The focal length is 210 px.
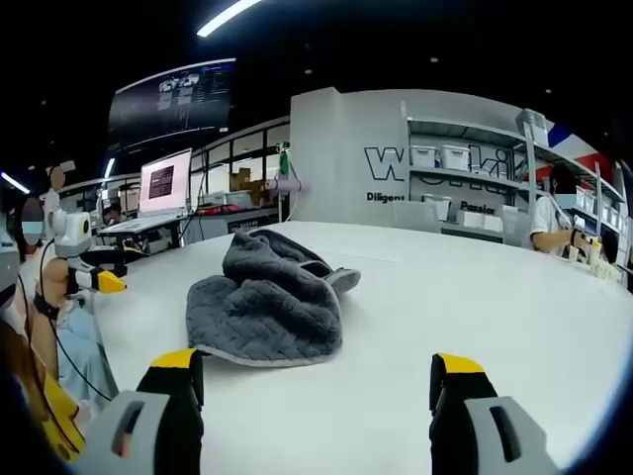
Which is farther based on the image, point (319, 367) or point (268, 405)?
point (319, 367)

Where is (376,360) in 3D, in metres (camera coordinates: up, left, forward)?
(-0.114, -0.062, 0.197)

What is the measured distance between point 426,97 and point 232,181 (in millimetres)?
2953

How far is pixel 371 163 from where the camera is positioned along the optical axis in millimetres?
2465

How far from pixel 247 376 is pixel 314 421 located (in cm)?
8.0

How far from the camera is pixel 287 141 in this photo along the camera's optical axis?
337.6cm

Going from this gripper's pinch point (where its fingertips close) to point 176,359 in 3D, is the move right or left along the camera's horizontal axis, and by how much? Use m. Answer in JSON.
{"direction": "left", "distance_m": 0.083}

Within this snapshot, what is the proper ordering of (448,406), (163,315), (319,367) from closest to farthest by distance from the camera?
(448,406), (319,367), (163,315)

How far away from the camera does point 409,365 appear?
0.603 ft

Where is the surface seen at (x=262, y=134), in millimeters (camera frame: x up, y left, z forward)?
(2390, 1105, 3569)

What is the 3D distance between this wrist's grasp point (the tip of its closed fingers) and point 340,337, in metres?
0.10

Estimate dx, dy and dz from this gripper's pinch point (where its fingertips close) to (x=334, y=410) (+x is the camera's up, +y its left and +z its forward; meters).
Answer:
(-0.075, -0.003, 0.011)

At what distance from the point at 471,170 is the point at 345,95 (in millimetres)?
1952

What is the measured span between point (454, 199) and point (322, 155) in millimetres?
1784

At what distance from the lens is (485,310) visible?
266 mm

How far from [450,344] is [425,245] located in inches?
22.16

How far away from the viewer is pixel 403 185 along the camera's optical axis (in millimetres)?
2385

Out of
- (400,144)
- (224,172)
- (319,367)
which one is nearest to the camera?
(319,367)

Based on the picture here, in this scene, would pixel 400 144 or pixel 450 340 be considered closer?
pixel 450 340

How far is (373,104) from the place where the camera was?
2195 millimetres

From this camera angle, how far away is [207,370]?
16.9 cm

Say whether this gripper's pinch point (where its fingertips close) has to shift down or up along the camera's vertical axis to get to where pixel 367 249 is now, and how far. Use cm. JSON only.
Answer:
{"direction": "up", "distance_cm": 6.8}

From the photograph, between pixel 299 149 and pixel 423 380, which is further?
pixel 299 149

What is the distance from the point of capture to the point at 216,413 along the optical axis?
0.400 feet

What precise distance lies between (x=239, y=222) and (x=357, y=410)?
243.3 cm

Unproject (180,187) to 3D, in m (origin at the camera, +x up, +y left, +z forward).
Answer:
(0.240, 0.497, 0.609)

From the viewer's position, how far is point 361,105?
225.8 centimetres
